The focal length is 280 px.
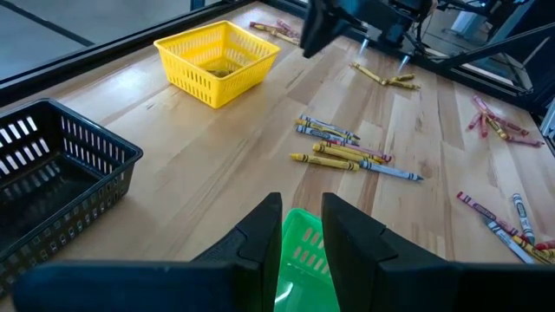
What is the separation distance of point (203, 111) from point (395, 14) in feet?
0.820

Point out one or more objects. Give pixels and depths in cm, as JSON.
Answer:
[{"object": "green bin", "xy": [305, 261], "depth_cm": 24.0}]

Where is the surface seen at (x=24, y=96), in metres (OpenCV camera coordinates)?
(-0.288, -0.070, 0.314)

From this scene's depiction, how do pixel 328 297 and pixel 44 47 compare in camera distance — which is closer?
pixel 328 297

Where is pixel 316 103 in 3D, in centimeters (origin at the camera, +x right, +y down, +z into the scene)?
(6.0, -8.9, 45.6)

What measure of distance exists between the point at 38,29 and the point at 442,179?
8.581ft

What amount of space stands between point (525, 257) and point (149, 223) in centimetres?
40.9

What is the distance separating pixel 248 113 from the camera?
0.395 meters

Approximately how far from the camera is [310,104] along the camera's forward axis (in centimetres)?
45.0

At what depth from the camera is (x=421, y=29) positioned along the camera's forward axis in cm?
66.7

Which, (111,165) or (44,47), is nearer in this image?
(111,165)

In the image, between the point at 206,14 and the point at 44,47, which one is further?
the point at 44,47

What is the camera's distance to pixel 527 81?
0.667 m

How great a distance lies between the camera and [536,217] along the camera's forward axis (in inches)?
15.08

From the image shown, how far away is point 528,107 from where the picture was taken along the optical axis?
2.141 ft

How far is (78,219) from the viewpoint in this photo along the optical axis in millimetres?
207

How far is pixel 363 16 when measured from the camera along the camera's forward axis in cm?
26.1

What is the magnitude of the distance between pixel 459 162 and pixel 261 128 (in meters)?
0.313
